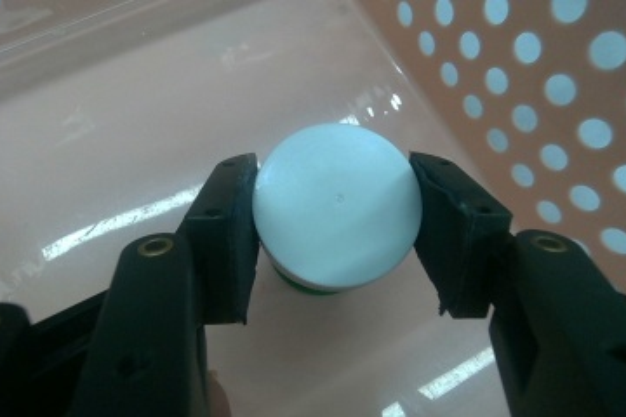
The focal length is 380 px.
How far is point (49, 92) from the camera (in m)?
0.15
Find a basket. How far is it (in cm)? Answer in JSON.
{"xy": [555, 105], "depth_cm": 10.6}
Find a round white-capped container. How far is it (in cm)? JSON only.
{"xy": [339, 204], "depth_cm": 8.2}
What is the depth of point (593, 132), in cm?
10.0
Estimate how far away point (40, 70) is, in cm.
15.0
